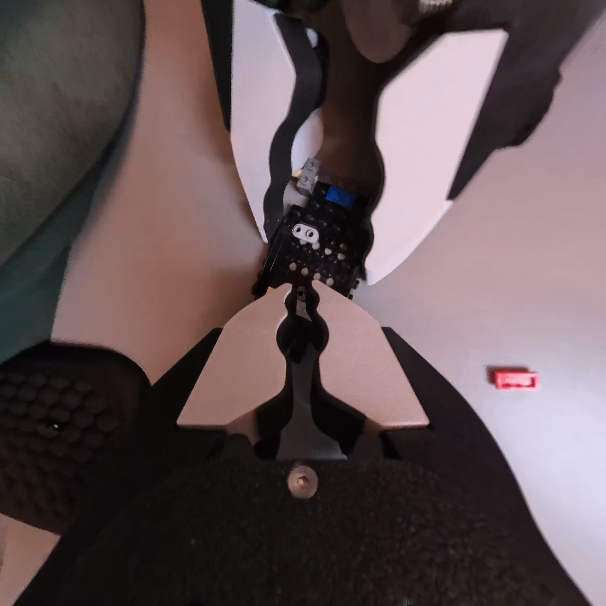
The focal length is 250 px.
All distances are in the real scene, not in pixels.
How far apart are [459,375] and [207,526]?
0.12 meters

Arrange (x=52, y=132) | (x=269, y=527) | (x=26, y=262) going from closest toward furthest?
1. (x=269, y=527)
2. (x=52, y=132)
3. (x=26, y=262)

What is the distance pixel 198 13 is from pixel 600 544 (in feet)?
1.19

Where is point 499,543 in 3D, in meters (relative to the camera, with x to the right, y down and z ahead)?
(0.032, 0.040, 0.042)

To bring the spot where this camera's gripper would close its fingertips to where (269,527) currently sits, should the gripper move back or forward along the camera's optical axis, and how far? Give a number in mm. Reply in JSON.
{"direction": "back", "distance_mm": 101}

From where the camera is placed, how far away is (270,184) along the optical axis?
0.11 metres

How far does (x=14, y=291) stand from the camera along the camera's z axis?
17.6 centimetres

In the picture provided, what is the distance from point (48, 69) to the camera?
0.453ft

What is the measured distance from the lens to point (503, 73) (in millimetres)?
62

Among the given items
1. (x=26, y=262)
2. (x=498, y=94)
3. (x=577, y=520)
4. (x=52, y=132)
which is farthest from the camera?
(x=26, y=262)

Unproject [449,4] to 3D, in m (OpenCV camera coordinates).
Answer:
(0.036, -0.072, 0.062)

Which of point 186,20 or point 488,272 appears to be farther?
point 186,20

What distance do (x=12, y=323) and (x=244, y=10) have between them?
9.49 inches

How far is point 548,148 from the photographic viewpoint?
0.12 meters

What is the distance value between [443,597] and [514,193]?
0.490 ft

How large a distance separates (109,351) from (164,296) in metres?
0.06

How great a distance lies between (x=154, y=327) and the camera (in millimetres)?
178

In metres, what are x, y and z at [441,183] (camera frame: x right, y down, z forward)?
(0.045, -0.039, 0.083)

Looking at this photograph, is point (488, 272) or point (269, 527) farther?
point (488, 272)

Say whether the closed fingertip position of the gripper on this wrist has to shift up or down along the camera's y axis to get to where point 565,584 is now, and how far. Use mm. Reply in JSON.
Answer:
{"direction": "down", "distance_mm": 54}

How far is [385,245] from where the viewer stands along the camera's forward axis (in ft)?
0.35

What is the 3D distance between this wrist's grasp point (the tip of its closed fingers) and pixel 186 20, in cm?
20.4

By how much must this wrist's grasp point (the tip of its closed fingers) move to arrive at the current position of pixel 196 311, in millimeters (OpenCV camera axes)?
(-71, 14, 25)

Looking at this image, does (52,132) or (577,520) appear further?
(52,132)

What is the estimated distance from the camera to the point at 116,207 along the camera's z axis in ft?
0.62

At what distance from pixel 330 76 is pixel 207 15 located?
0.279ft

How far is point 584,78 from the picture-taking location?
114 millimetres
